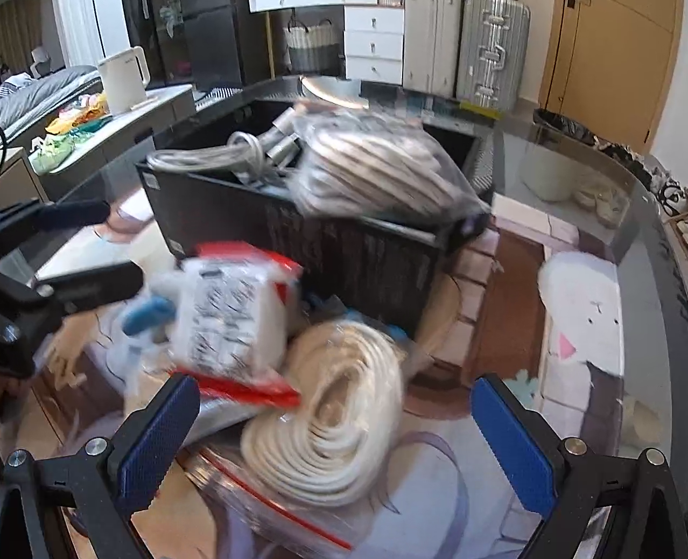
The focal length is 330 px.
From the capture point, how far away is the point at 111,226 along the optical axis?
0.243 m

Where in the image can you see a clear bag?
(379,166)

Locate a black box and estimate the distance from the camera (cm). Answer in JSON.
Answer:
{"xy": [320, 241], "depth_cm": 13.1}

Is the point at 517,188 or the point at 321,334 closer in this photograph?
the point at 321,334

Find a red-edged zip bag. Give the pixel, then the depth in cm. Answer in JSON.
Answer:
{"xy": [229, 316], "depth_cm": 11.9}

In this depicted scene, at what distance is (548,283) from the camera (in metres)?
0.198

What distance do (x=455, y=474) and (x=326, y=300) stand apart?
0.102 meters

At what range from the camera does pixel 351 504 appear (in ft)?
0.380

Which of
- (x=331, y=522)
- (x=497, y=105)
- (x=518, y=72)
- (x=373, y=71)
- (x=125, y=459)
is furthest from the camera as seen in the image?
(x=373, y=71)

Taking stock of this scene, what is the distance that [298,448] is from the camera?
11.9cm

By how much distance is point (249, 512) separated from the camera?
111mm

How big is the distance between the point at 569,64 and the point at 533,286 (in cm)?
228.4

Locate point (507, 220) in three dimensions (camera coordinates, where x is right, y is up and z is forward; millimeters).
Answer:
(133, 48, 242)

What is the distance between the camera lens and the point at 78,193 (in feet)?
1.008

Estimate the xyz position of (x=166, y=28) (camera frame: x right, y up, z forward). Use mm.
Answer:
(-1390, 2002, 1760)

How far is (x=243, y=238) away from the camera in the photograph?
0.156 m

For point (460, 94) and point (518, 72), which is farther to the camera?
point (460, 94)

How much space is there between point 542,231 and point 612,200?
0.179 meters

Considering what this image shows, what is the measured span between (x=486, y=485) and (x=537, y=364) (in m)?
0.074

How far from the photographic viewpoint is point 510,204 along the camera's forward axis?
0.259 metres
